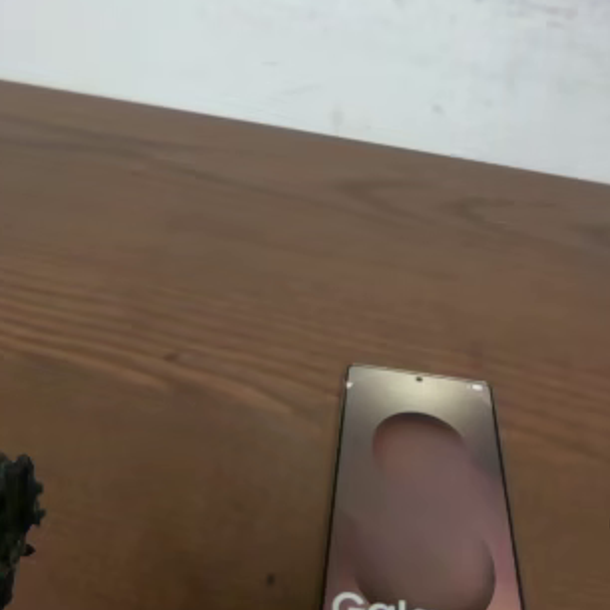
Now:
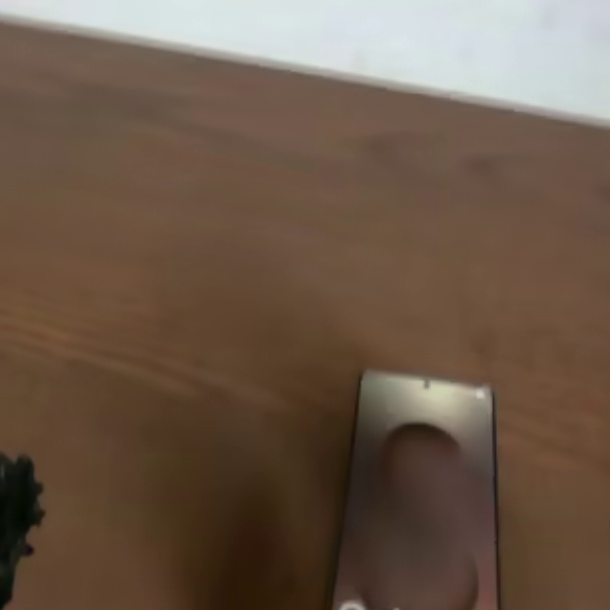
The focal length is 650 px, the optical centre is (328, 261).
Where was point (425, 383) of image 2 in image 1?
[417, 377]
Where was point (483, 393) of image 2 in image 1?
[480, 386]
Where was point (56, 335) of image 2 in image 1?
[13, 330]
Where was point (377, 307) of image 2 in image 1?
[361, 315]
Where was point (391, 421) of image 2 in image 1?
[383, 410]
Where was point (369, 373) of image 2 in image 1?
[356, 367]
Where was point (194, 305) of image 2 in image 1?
[166, 308]
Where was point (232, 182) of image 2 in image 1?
[209, 208]
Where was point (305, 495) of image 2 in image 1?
[289, 486]
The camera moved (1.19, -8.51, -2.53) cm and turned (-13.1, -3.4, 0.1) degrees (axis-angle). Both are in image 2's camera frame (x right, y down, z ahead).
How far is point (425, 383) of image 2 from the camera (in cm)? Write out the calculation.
Match in image 1: (417, 377)
Lens distortion: small
With the camera's turn undone = (417, 377) rotated by (13.1, 3.4, -0.1) degrees = (455, 227)
Parallax in y = 227 - 383 = -156 px
Pixels from centre = 227 - 261 = -34 px
Depth = (focal length * move down - pixels from centre * move ahead) / parallax = (650 * (-8.51) - (-34) * (-2.53)) / (-156) = (-5531.5 - 86.02) / (-156) = -5617.52 / (-156) = 36.0 cm
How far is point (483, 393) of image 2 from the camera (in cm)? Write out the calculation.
Match in image 1: (480, 386)
Lens distortion: small
With the camera's turn undone = (480, 386) rotated by (13.1, 3.4, -0.1) degrees = (518, 236)
Parallax in y = 236 - 393 = -157 px
Pixels from centre = 236 - 261 = -25 px
Depth = (focal length * move down - pixels from centre * move ahead) / parallax = (650 * (-8.51) - (-25) * (-2.53)) / (-157) = (-5531.5 - 63.25) / (-157) = -5594.75 / (-157) = 35.6 cm
